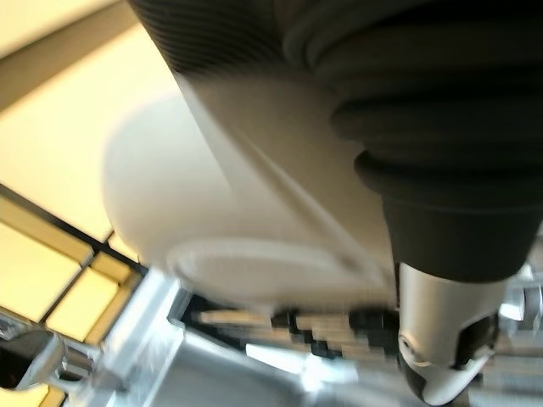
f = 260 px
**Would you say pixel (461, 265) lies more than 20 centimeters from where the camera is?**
Nope.

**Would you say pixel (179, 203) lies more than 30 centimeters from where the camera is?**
Nope.

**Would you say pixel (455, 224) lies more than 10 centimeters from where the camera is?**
Nope.

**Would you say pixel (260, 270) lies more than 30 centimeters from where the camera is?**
Nope.

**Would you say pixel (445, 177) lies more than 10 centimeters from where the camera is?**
Nope.

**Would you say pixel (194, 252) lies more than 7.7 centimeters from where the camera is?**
Yep.

